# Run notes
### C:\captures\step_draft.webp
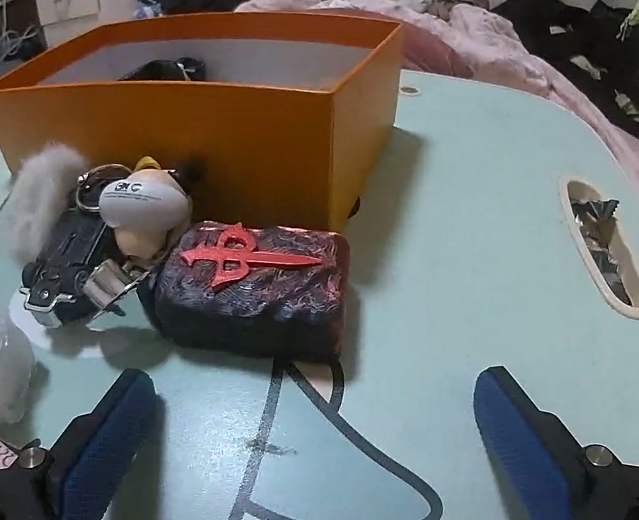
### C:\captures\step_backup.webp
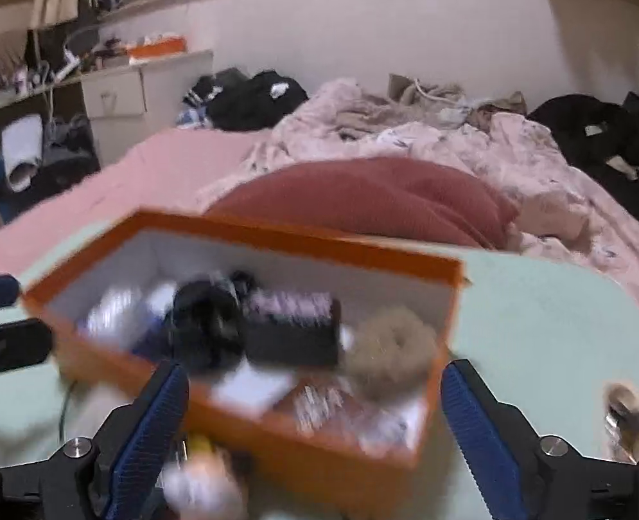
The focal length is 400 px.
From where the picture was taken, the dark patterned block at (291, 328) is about 21.6 centimetres away.
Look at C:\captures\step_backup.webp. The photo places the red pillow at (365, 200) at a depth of 38.0 centimetres.
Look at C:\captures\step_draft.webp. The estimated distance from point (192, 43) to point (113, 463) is 25.8 centimetres.
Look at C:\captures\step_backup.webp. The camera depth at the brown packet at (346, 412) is 18.8 centimetres.
